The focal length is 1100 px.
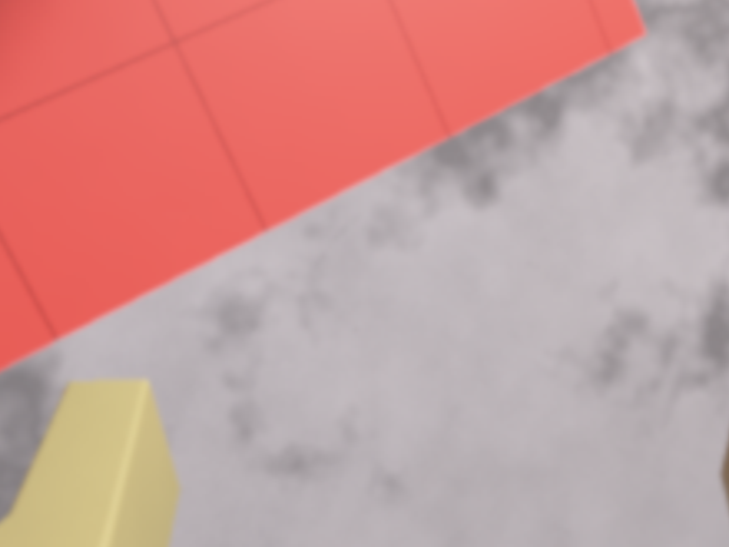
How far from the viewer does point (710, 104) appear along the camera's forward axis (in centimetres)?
30.8

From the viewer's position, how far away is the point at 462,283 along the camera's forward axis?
0.286m

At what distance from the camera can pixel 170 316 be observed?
0.261 meters

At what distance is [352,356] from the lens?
27.8 centimetres

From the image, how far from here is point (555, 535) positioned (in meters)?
0.303

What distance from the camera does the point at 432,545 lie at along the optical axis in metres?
0.290

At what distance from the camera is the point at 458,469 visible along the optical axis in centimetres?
29.1
